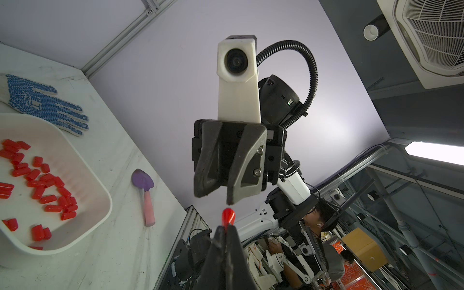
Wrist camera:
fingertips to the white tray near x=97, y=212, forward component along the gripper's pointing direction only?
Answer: 19.0 cm
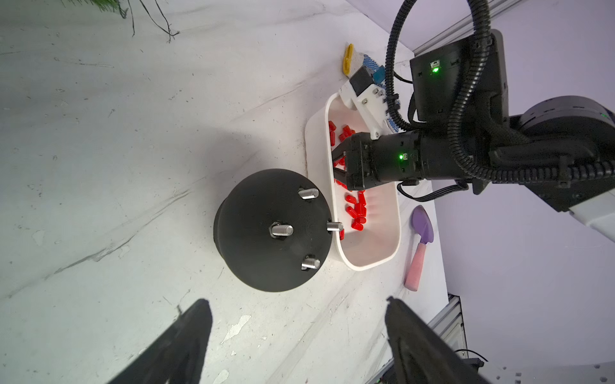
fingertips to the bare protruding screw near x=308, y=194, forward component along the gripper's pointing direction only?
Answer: 10.7 cm
